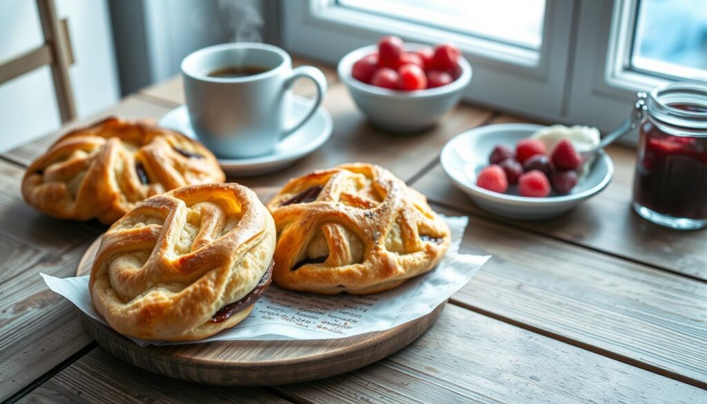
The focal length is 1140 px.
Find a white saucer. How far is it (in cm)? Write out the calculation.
Location: (283, 149)
Edges: (159, 125), (331, 135)
Apparent size = sqrt((331 - 159)^2 + (135 - 125)^2) = 172 px
True size ≈ 14.3 cm
Depth = focal length * true size / apparent size = 1140 * 14.3 / 172 = 94.8 cm
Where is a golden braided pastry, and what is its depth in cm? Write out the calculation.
Location: (114, 169)
Edges: (22, 186), (211, 153)
Apparent size = sqrt((211 - 22)^2 + (186 - 153)^2) = 192 px
True size ≈ 14.1 cm
Depth = focal length * true size / apparent size = 1140 * 14.1 / 192 = 83.7 cm
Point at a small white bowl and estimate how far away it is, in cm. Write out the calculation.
Location: (511, 205)
Edges: (441, 155), (598, 193)
Apparent size = sqrt((598 - 441)^2 + (193 - 155)^2) = 162 px
True size ≈ 12.5 cm
Depth = focal length * true size / apparent size = 1140 * 12.5 / 162 = 88.0 cm
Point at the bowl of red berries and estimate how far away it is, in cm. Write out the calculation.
Location: (527, 168)
Edges: (442, 165), (612, 170)
Apparent size = sqrt((612 - 442)^2 + (170 - 165)^2) = 170 px
True size ≈ 13.1 cm
Depth = focal length * true size / apparent size = 1140 * 13.1 / 170 = 87.8 cm
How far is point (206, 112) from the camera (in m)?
0.902
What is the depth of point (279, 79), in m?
0.907
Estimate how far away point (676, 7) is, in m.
0.971
